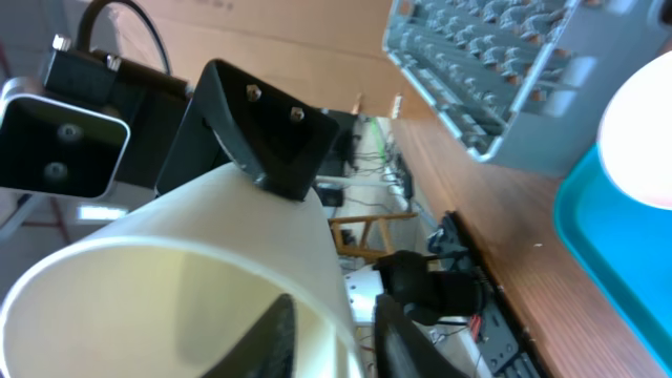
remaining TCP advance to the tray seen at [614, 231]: 8.2 inches
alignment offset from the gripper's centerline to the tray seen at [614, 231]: 10.6 inches right, 4.0 inches down
